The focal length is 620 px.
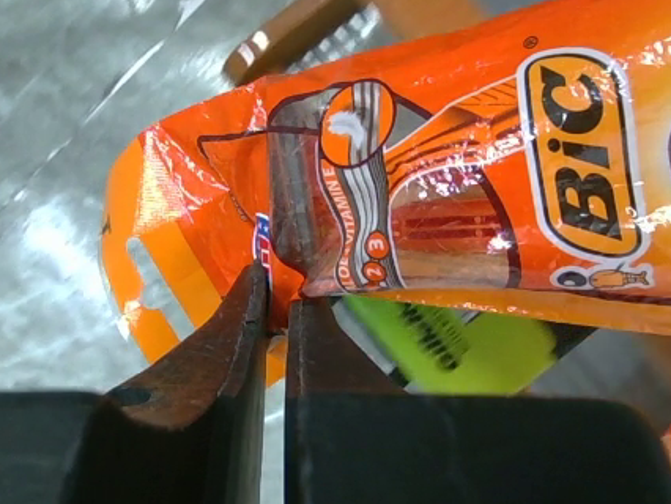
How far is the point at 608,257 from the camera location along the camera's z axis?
100 mm

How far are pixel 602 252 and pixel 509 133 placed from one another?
2.4 cm

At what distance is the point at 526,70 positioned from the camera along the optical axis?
10.0 cm

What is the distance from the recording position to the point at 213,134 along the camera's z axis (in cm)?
13.6

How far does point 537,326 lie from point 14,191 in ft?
0.867

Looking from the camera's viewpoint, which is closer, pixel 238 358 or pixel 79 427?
pixel 79 427

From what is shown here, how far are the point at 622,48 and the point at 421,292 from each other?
0.052 m

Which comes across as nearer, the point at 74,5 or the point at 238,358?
the point at 238,358

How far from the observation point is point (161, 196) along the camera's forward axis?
0.143 m

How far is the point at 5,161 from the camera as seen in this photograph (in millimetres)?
315

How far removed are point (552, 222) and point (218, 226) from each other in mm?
72

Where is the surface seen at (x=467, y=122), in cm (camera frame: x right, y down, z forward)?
(2.2, -2.2, 10.4)

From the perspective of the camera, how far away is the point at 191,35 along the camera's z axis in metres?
0.312

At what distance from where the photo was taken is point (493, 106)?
0.334 feet

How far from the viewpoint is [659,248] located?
3.84 inches

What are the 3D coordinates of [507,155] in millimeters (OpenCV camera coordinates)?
(28, -16, 101)

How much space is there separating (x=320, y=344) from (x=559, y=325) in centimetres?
16.7

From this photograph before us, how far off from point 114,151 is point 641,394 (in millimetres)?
290

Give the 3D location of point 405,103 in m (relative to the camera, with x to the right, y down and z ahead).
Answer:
(0.012, -0.026, 0.109)

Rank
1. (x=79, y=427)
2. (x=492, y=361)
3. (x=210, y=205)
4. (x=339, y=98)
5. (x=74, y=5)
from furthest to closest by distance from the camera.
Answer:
1. (x=74, y=5)
2. (x=492, y=361)
3. (x=210, y=205)
4. (x=339, y=98)
5. (x=79, y=427)

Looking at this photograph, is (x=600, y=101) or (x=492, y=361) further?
(x=492, y=361)

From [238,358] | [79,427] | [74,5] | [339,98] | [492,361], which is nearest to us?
[79,427]

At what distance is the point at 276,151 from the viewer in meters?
0.126
